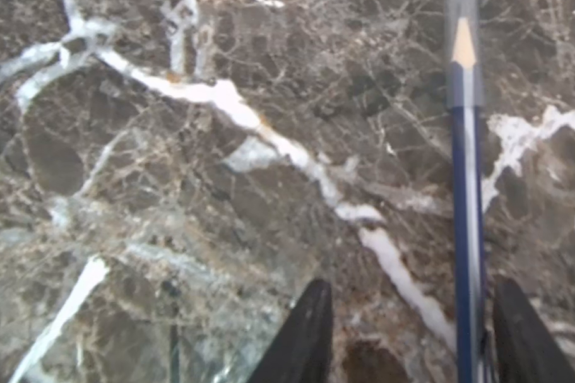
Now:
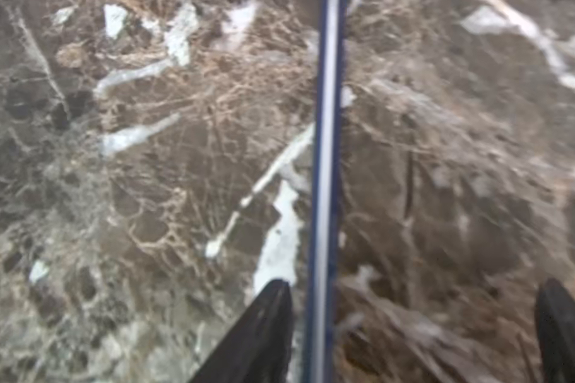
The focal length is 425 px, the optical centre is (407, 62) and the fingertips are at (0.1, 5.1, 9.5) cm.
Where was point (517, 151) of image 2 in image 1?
[291, 304]
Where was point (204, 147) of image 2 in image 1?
out of view
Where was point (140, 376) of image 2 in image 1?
out of view
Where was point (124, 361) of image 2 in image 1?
out of view
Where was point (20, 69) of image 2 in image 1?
out of view
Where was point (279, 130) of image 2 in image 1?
[24, 325]
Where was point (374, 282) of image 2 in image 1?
out of view
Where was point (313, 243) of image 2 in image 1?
out of view
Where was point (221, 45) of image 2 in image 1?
out of view
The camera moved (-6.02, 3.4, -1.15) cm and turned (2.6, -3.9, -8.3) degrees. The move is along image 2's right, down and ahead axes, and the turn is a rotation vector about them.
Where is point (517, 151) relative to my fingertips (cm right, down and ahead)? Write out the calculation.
Match in image 1: (291, 304)
Lens distortion: small
Without the rotation = (291, 304) rotated by (-2.6, 3.9, 8.3) degrees = (284, 308)
Shift in x = 284 − 517 = -233 px
Pixels from centre = 284 − 407 = -123 px
Depth = (focal length × move right − pixels from centre × move ahead) / shift = (425 × (-6.02) − (-123) × (-1.15)) / (-233) = (-2558.5 − 141.45) / (-233) = -2699.95 / (-233) = 11.6 cm
Right of the camera = (x − centre x) × depth / focal length = (517 − 407) × 11.6 / 425 = 3.0 cm
Down from the camera = (y − centre y) × depth / focal length = (151 − 62) × 11.6 / 425 = 2.4 cm
From the fingertips = (right, down, depth) − fingertips = (3.0, 2.4, 11.6) − (0.1, 5.1, 9.5) = (2.9, -2.7, 2.1) cm
Would closing now pinch that exact spot? no
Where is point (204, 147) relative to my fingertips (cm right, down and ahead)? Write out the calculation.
Match in image 1: out of view, so can't triangulate
Depth by eye ≈ 12.1 cm
Right of the camera = (x − centre x) × depth / focal length = (204 − 407) × 12.1 / 425 = -5.8 cm
Down from the camera = (y − centre y) × depth / focal length = (147 − 62) × 12.1 / 425 = 2.4 cm
From the fingertips = (right, down, depth) − fingertips = (-5.8, 2.4, 12.1) − (0.1, 5.1, 9.5) = (-5.9, -2.7, 2.6) cm
Would closing now pinch that exact spot? no
